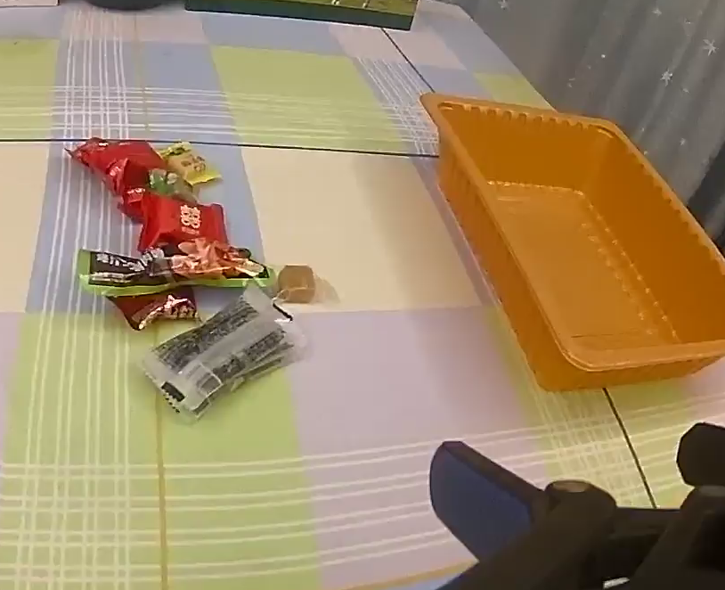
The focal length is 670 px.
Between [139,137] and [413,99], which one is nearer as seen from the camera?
[139,137]

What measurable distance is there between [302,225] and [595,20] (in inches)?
37.69

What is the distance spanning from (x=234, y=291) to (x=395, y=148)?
0.767 feet

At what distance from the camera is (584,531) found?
8.6cm

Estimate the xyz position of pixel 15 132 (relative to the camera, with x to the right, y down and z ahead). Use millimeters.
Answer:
(-261, -127, 448)

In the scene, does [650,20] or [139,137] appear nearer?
[139,137]

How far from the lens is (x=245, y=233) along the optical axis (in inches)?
17.34

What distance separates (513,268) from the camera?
0.421 metres

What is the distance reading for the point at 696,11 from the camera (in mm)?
1093

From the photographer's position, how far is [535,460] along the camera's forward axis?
0.377 metres

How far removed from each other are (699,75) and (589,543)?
1.344 meters

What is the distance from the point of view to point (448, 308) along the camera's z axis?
0.446 m

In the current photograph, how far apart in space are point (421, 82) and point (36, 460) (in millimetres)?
540

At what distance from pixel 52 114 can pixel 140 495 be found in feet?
1.095

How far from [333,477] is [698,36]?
3.948 ft

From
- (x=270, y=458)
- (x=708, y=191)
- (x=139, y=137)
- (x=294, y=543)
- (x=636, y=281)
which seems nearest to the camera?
(x=294, y=543)

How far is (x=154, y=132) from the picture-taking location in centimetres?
49.1

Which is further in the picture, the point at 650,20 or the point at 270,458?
the point at 650,20

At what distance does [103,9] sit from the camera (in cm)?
62.6

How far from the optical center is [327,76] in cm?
62.7

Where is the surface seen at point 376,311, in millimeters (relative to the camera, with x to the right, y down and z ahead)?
(9, 10, 425)

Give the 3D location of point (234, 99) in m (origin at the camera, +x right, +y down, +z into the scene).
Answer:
(-0.108, -0.171, 0.556)

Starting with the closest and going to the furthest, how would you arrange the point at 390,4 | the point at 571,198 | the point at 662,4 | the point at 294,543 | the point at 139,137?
the point at 294,543, the point at 139,137, the point at 571,198, the point at 390,4, the point at 662,4
